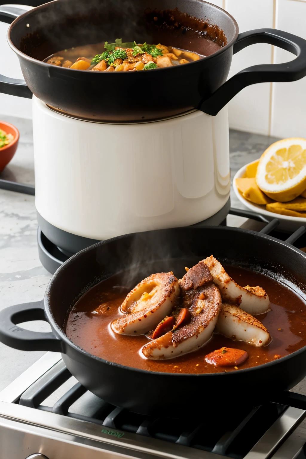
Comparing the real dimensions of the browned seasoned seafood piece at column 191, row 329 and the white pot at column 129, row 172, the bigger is the white pot.
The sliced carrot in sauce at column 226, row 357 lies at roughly 33 inches from the camera.
